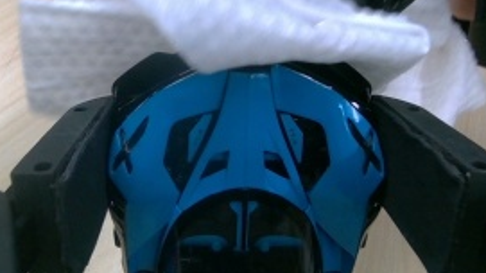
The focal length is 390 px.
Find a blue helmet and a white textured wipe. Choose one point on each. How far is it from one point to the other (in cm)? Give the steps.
Blue helmet: at (244, 171), depth ≈ 8.0 cm
White textured wipe: at (237, 4), depth ≈ 8.7 cm
Difference across the image ≈ 3.6 cm
Depth difference = 8.7 − 8.0 = 0.7 cm
Straight-line distance = √(difference across the image² + depth difference²) = √(3.6² + 0.7²) = 3.7 cm
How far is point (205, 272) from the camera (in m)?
0.081
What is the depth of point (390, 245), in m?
0.248
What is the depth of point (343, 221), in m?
0.083
